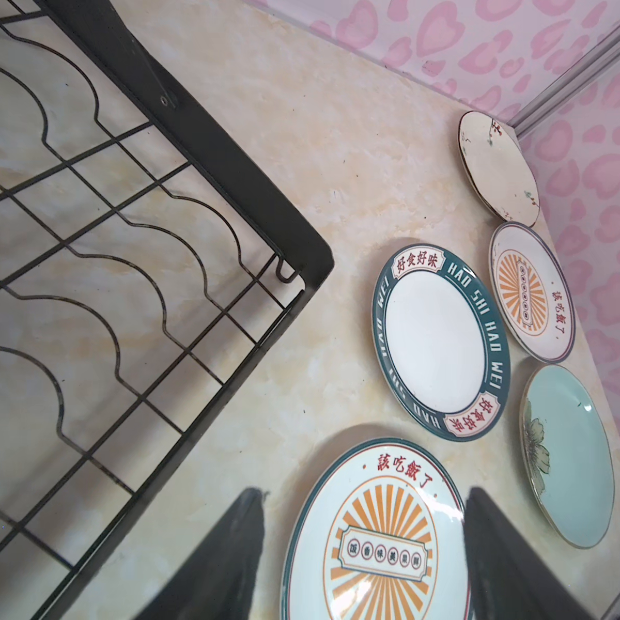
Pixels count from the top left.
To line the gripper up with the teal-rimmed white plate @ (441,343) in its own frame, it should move 9.6 centimetres right and 12.2 centimetres down.
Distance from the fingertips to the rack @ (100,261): 22.3 centimetres.
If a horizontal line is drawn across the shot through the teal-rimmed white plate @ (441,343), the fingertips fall below it.
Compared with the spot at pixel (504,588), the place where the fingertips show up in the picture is higher.
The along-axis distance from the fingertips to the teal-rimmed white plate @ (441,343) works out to 27.6 centimetres.
